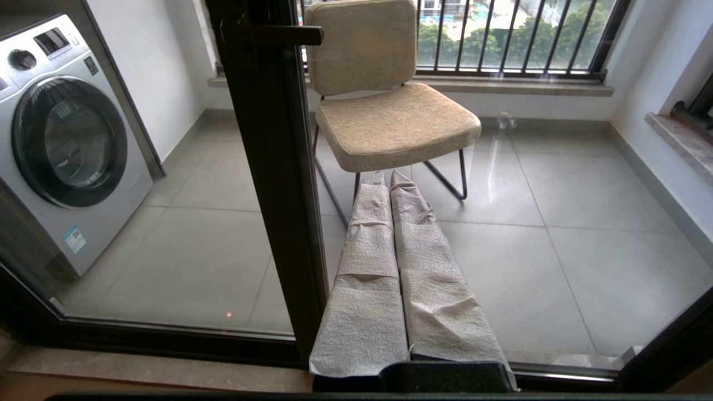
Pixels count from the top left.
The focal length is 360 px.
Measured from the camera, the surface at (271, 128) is 1.8 ft away.
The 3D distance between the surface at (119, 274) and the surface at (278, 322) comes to 2.4 ft.
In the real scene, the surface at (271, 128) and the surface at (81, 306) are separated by 4.3 ft, point to point.
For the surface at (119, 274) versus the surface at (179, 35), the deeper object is the surface at (179, 35).
